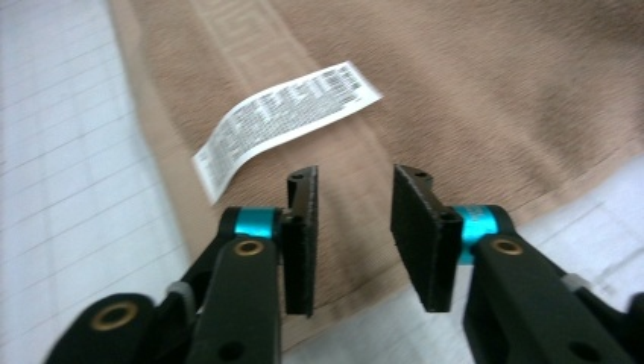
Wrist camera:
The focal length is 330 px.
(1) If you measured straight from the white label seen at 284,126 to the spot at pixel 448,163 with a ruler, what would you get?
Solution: 7.6cm
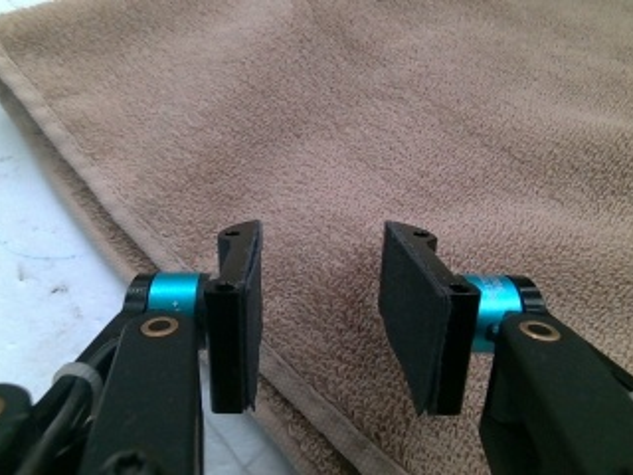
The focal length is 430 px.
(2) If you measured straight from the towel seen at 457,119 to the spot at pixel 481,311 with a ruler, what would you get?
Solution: 10.9cm
